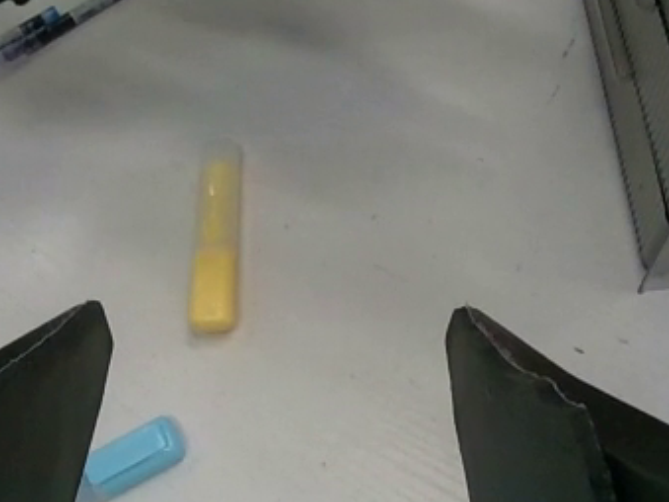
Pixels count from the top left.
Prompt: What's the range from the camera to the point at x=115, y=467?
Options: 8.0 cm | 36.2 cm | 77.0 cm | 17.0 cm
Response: 36.2 cm

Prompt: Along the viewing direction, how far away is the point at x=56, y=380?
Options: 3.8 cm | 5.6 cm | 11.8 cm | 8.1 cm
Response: 11.8 cm

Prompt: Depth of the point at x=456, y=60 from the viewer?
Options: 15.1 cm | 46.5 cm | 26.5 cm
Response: 46.5 cm

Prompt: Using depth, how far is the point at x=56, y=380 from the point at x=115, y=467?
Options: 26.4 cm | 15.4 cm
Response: 26.4 cm

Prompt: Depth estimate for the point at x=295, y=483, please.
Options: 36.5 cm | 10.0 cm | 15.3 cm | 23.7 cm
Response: 36.5 cm

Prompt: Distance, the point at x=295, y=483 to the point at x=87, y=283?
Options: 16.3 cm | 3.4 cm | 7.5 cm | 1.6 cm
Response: 16.3 cm

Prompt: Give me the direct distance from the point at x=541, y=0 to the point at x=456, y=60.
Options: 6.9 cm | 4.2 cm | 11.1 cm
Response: 6.9 cm

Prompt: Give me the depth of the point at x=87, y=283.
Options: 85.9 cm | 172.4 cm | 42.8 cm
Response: 42.8 cm

